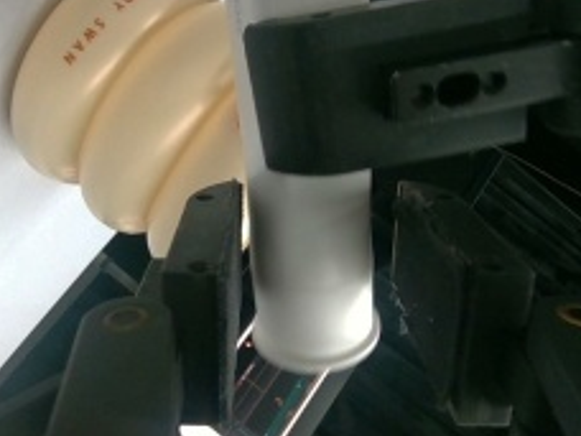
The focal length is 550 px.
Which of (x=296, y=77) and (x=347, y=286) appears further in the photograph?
(x=347, y=286)

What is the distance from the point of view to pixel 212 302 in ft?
0.24

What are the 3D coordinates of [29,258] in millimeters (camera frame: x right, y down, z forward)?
(-150, 23, 312)

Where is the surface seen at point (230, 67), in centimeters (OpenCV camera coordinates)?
(-1.9, -4.8, 17.4)

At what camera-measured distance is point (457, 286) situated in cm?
7.1

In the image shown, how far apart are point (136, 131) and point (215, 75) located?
1.20 inches

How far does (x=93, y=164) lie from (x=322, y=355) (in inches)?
4.59

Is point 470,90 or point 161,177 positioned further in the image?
point 161,177

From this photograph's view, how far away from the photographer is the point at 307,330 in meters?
0.10

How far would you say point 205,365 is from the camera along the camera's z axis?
0.08m

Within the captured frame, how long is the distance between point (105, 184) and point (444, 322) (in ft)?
0.46

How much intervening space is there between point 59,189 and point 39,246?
49 millimetres

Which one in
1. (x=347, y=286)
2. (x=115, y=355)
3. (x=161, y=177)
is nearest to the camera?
(x=115, y=355)

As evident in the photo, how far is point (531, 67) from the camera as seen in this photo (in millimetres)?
63

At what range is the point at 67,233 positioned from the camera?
1.110 ft

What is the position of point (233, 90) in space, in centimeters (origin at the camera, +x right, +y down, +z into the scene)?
(-1.8, -4.1, 17.5)

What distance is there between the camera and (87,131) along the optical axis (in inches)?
7.06

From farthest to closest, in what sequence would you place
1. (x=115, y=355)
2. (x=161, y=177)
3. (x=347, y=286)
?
(x=161, y=177) > (x=347, y=286) > (x=115, y=355)

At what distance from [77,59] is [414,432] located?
218.1cm

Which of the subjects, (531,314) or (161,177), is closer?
(531,314)

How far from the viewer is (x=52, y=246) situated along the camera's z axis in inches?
13.00

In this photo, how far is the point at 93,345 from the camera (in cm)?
6.4

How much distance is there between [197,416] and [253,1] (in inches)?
2.35
